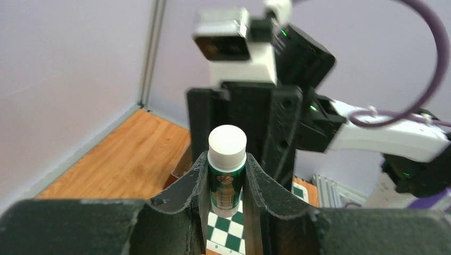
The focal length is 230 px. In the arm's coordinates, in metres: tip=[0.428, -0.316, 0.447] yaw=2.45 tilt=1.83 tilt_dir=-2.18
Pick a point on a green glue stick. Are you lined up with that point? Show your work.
Green glue stick: pixel (226, 175)
Spot straight below the gripper: below the picture
Error right in the picture ≈ -0.005 m
Error up in the picture ≈ -0.034 m, after correcting for the viewing angle (in raw pixels, the point is above the landing spot)
Picture right, in the arm's axes = (cos(yaw), sin(yaw)) = (cos(2.45), sin(2.45)) = (-0.770, 0.638)
Picture up, in the arm's axes = (-sin(yaw), cos(yaw)) = (-0.638, -0.770)
Move = error right · picture right + error up · picture up = -0.005 · (-0.770, 0.638) + (-0.034) · (-0.638, -0.770) = (0.026, 0.023) m
New position = tip + move = (0.428, -0.316) + (0.026, 0.023) = (0.454, -0.293) m
Length of the move = √(0.026² + 0.023²) = 0.035 m
Lined up (within 0.02 m)? 0.035 ≥ 0.02, so no
